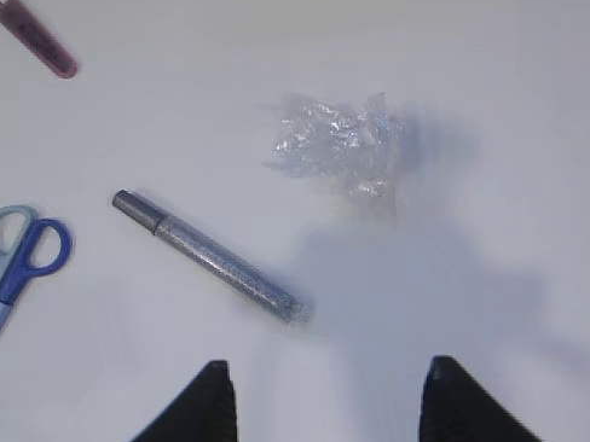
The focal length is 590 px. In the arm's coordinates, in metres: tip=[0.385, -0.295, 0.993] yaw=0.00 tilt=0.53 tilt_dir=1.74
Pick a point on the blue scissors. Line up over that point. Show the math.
Blue scissors: pixel (10, 273)
Spot straight below the gripper: (355, 332)
Gap right in the picture ≈ -0.201 m
Gap up in the picture ≈ 0.036 m
Picture right, in the arm's axes = (cos(yaw), sin(yaw)) = (cos(0.00), sin(0.00)) = (1.000, 0.000)
Picture up, in the arm's axes = (-sin(yaw), cos(yaw)) = (0.000, 1.000)
Move = gap right * picture right + gap up * picture up = -0.201 * (1.000, 0.000) + 0.036 * (0.000, 1.000) = (-0.201, 0.036) m
Target = tip + move = (0.385, -0.295) + (-0.201, 0.036) = (0.184, -0.259) m
Distance to move = sqrt((-0.201)^2 + 0.036^2) = 0.204 m
Already lined up (within 0.02 m)? 0.204 >= 0.02, so no
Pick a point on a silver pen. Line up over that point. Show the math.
Silver pen: pixel (163, 225)
Spot straight below the gripper: (355, 332)
Gap right in the picture ≈ -0.109 m
Gap up in the picture ≈ 0.062 m
Picture right, in the arm's axes = (cos(yaw), sin(yaw)) = (cos(0.00), sin(0.00)) = (1.000, 0.000)
Picture up, in the arm's axes = (-sin(yaw), cos(yaw)) = (0.000, 1.000)
Move = gap right * picture right + gap up * picture up = -0.109 * (1.000, 0.000) + 0.062 * (0.000, 1.000) = (-0.109, 0.062) m
Target = tip + move = (0.385, -0.295) + (-0.109, 0.062) = (0.276, -0.233) m
Distance to move = sqrt((-0.109)^2 + 0.062^2) = 0.125 m
Already lined up (within 0.02 m)? 0.125 >= 0.02, so no
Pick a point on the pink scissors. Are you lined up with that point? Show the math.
Pink scissors: pixel (5, 7)
Spot straight below the gripper: (355, 332)
Gap right in the picture ≈ -0.224 m
Gap up in the picture ≈ 0.209 m
Picture right, in the arm's axes = (cos(yaw), sin(yaw)) = (cos(0.00), sin(0.00)) = (1.000, 0.000)
Picture up, in the arm's axes = (-sin(yaw), cos(yaw)) = (0.000, 1.000)
Move = gap right * picture right + gap up * picture up = -0.224 * (1.000, 0.000) + 0.209 * (0.000, 1.000) = (-0.224, 0.209) m
Target = tip + move = (0.385, -0.295) + (-0.224, 0.209) = (0.161, -0.086) m
Distance to move = sqrt((-0.224)^2 + 0.209^2) = 0.306 m
Lined up (within 0.02 m)? 0.306 >= 0.02, so no
